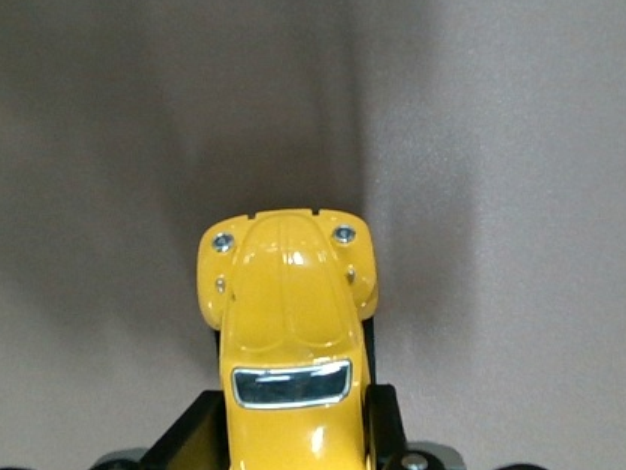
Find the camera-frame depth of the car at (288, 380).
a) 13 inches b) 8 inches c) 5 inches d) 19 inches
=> c
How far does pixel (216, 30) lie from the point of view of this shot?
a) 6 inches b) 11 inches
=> a
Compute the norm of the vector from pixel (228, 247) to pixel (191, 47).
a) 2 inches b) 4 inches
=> a
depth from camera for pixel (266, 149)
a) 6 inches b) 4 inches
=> a
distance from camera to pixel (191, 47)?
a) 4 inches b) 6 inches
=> b
